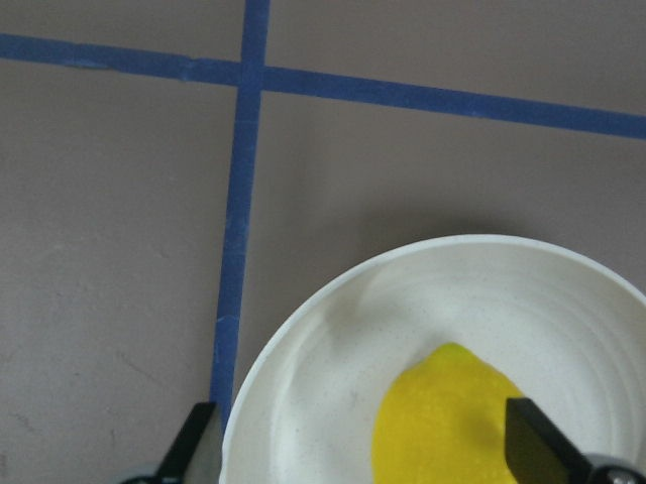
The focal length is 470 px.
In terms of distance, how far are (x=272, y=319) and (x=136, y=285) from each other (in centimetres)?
5.9

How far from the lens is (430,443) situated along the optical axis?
17.1 centimetres

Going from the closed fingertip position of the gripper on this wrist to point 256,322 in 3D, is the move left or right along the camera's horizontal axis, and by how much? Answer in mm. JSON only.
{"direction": "left", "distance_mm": 41}

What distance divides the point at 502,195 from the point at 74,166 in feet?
0.592

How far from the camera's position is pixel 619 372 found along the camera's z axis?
7.86 inches

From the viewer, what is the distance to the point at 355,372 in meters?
0.202

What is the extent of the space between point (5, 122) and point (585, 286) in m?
0.244

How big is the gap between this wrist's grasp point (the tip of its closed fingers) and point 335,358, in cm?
4.1

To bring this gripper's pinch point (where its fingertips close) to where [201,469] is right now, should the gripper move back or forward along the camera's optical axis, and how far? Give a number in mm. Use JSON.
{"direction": "back", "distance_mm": 37}

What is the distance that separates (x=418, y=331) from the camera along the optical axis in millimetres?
202

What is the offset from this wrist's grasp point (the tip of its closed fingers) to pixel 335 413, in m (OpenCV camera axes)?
(-0.007, 0.017, 0.043)

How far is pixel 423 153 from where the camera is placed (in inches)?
7.82

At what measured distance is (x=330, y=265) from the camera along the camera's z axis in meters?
0.202

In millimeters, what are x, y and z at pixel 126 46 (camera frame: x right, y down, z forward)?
(-81, -79, 190)

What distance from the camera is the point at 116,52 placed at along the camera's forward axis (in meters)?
0.190

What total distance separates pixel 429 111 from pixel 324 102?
4.4cm

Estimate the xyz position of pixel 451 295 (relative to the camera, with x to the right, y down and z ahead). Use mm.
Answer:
(54, 23, 199)

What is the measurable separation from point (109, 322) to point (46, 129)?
0.276 ft

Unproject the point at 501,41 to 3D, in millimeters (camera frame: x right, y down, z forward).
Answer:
(73, -84, 195)

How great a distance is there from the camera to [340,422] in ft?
0.669

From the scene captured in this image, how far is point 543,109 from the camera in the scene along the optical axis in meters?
0.199
